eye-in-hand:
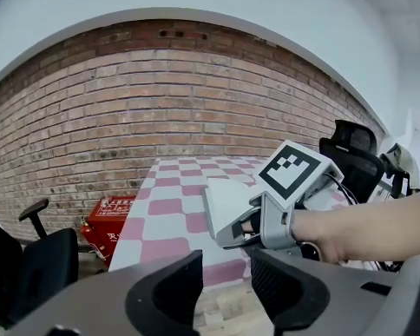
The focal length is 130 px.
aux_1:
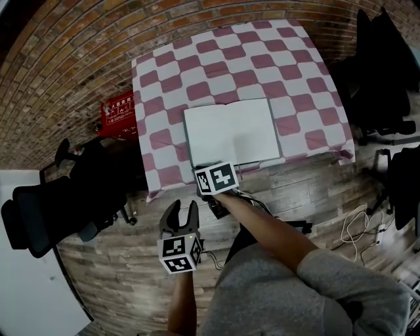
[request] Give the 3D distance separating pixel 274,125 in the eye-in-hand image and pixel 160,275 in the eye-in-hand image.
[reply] 873 millimetres
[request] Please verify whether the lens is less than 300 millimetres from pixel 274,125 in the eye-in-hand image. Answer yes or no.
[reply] no
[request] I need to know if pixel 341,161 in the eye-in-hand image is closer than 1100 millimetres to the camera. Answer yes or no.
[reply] yes
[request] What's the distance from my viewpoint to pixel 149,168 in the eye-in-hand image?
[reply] 690 millimetres
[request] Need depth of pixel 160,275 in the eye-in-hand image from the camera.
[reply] 53 millimetres
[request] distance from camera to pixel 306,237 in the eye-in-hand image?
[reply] 97 millimetres
